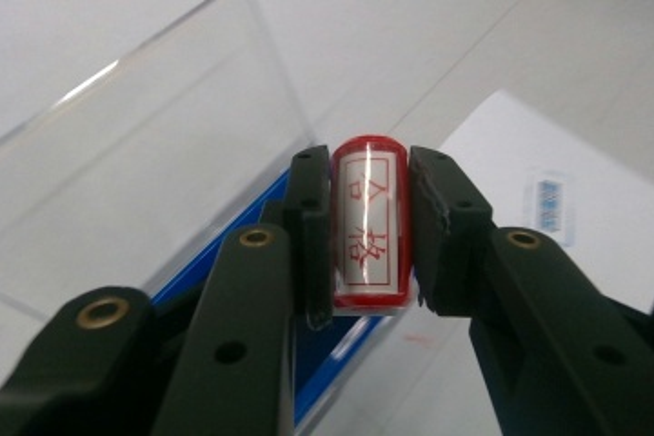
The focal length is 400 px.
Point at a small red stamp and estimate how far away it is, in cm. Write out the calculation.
Pixel: (371, 222)
Endpoints: (369, 135), (372, 309)
Apparent span = √((372 - 369)² + (309 - 135)²) = 174 px
Physical span ≈ 4.7 cm
Distance = focal length × physical span / apparent span = 400 × 4.7 / 174 = 10.8 cm
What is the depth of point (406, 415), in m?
0.169
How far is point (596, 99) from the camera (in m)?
0.244
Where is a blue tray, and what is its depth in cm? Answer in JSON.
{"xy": [329, 362], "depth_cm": 16.3}
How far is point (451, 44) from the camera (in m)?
0.260
